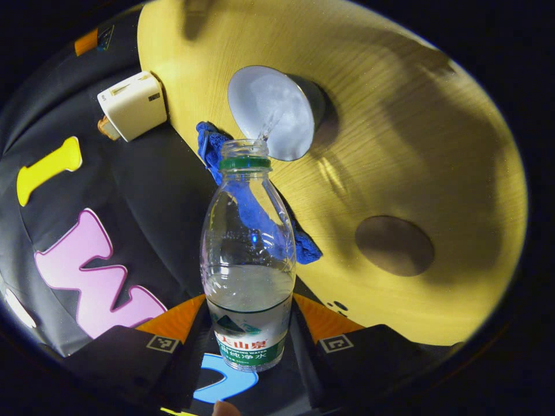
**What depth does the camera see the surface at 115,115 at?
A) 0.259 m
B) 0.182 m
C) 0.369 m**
A) 0.259 m

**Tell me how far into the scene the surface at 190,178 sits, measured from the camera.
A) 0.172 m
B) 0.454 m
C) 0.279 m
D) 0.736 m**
B) 0.454 m

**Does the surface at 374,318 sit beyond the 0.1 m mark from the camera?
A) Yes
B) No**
A) Yes

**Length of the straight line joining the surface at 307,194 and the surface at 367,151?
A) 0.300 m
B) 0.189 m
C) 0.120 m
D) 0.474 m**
C) 0.120 m

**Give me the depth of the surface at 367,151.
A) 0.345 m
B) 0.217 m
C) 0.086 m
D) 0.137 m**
D) 0.137 m

